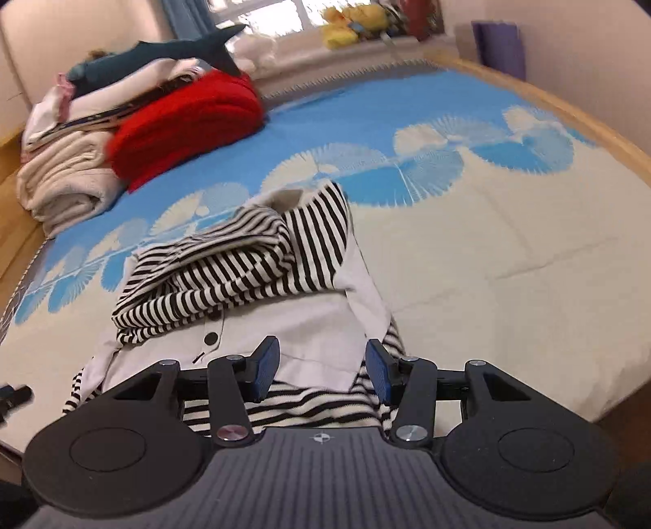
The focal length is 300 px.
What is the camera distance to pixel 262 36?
3.612ft

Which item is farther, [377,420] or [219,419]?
[377,420]

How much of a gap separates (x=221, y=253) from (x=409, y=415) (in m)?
0.41

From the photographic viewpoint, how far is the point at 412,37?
107.6 cm

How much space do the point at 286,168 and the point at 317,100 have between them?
520 millimetres

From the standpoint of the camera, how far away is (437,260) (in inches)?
14.64

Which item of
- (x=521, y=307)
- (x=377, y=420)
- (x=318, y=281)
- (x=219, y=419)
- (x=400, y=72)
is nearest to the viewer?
(x=219, y=419)

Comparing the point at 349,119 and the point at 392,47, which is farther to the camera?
the point at 392,47

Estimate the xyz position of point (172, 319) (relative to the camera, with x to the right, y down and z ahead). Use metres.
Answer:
(-0.214, 0.063, 0.392)

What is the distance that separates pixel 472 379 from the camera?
78mm

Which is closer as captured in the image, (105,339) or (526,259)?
(526,259)

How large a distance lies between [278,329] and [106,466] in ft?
1.04

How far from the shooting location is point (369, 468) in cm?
4.7

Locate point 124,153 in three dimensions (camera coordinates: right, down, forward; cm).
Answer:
(-69.4, -42.6, 83.3)

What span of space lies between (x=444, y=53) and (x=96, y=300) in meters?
1.68

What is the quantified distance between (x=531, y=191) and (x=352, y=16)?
1.31 m

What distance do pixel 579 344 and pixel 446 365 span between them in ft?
0.53

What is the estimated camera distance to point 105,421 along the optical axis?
1.99 inches

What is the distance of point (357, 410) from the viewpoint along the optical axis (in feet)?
0.83

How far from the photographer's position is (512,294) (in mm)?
306

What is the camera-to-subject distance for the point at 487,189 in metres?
0.44

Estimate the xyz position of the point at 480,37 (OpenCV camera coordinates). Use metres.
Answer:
(0.684, -1.033, 0.880)

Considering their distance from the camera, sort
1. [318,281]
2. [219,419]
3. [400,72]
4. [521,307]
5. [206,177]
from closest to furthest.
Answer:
1. [219,419]
2. [521,307]
3. [318,281]
4. [206,177]
5. [400,72]
